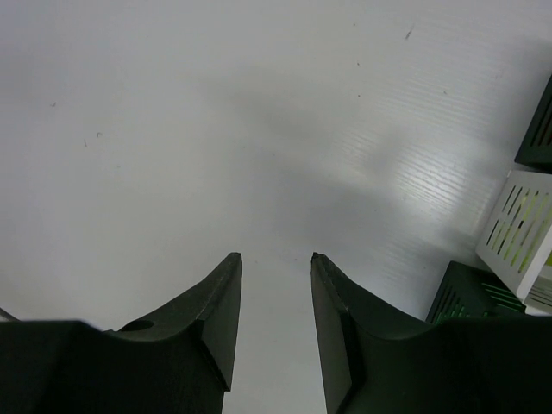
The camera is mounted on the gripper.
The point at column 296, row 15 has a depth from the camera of 0.30 metres.
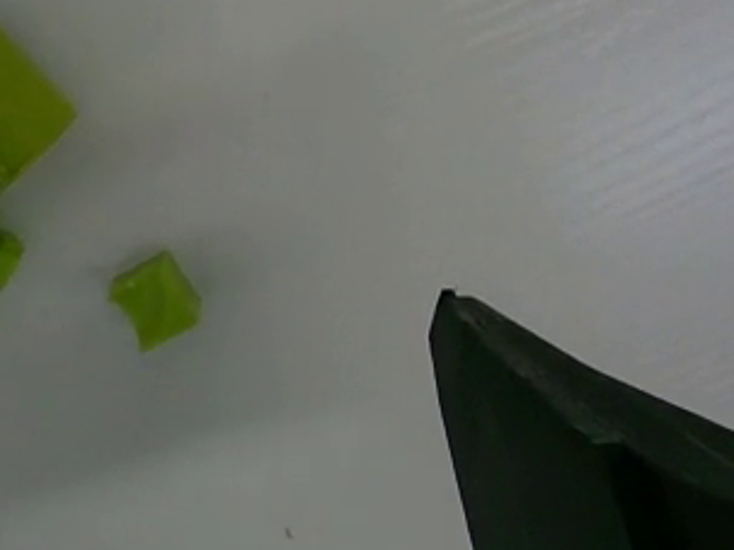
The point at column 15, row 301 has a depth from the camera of 0.22 metres.
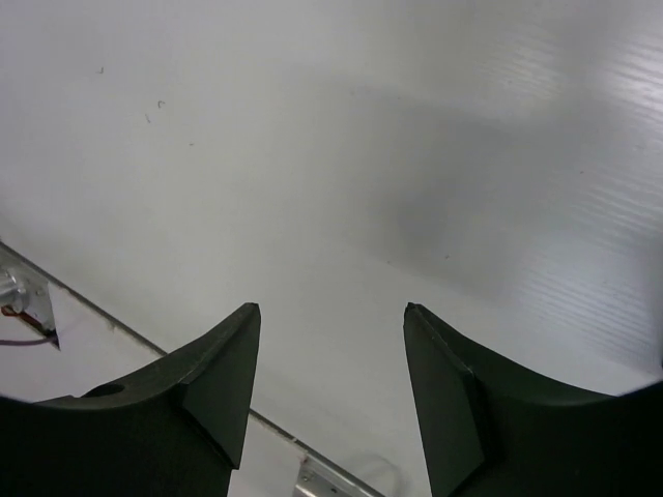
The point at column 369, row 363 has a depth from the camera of 0.33 metres.
